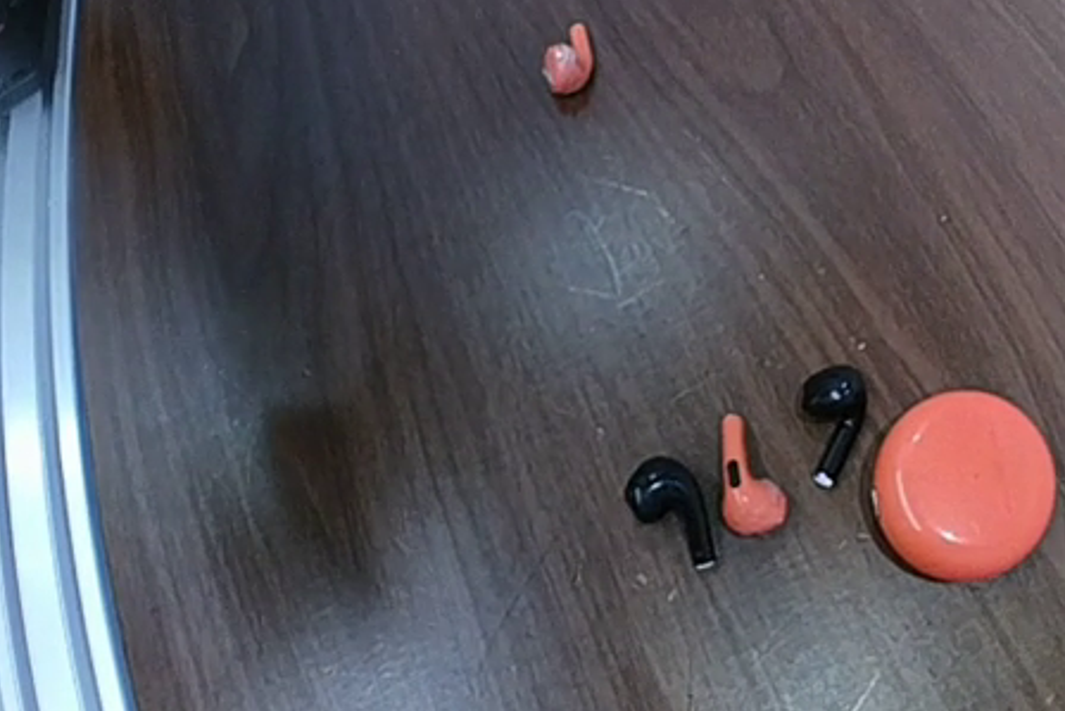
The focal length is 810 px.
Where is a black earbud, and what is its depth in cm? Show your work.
Position in the image: (662, 488)
Edge pixels: (634, 470), (711, 534)
Apparent size = √((711 − 634)² + (534 − 470)²) = 100 px
Real size ≈ 2.6 cm
Distance from the camera = focal length × real size ÷ apparent size = 810 × 2.6 ÷ 100 = 21.1 cm
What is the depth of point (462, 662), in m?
0.203
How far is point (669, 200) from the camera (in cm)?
24.6
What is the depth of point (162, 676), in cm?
21.6
